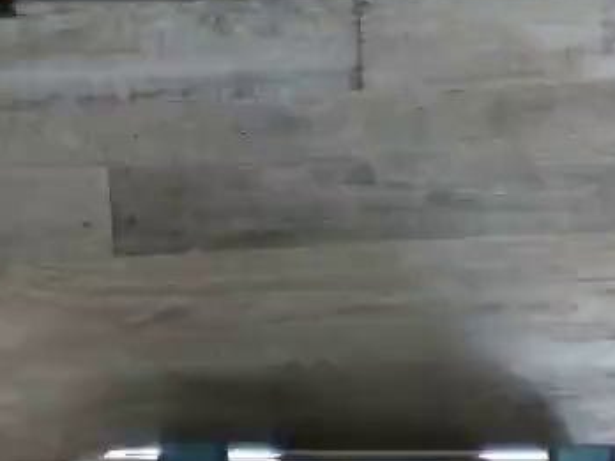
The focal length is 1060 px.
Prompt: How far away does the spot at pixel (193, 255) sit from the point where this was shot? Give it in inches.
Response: Maybe 39.0 inches.

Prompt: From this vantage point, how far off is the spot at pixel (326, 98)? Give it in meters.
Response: Approximately 0.999 meters.

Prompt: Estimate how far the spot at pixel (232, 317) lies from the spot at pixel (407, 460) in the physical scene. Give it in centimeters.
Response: Close to 34.6 centimeters.

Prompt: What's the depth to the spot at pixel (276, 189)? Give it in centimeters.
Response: 99.3 centimeters from the camera.

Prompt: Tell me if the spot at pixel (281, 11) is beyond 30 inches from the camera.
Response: Yes.

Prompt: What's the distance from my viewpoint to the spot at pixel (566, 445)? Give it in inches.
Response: About 24.8 inches.

